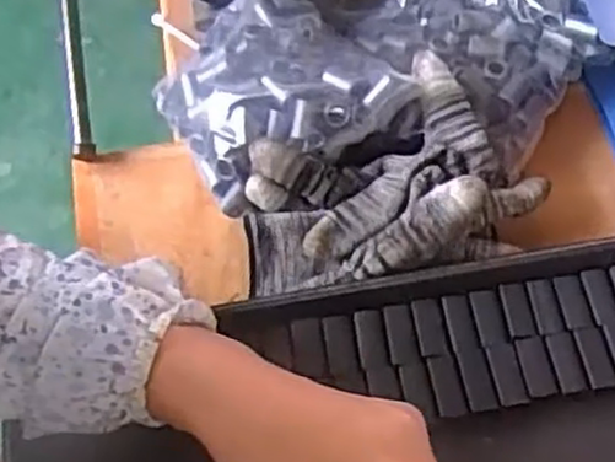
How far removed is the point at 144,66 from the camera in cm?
146.3

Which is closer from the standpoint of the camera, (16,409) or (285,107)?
(16,409)

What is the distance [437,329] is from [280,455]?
0.119 metres

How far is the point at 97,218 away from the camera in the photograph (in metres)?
0.505

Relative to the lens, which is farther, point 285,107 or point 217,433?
point 285,107

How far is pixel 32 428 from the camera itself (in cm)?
39.4

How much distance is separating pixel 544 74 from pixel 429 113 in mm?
86

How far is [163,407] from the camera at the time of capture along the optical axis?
0.371 metres

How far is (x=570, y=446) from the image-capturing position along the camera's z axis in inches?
16.26

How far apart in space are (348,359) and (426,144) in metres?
0.119

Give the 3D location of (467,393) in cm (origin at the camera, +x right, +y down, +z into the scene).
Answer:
(7.6, 7.7, 41.3)

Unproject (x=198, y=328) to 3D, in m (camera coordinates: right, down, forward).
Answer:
(-0.046, 0.042, 0.392)

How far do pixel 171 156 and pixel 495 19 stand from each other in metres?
0.202

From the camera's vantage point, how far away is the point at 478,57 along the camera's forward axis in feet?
1.616

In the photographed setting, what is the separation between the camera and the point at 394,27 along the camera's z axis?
0.526 meters

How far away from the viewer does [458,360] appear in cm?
42.3

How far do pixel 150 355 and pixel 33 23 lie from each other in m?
1.319

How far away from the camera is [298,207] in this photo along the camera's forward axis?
0.466 metres

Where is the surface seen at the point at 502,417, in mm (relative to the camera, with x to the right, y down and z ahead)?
(95, 90, 420)

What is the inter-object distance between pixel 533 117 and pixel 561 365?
149mm
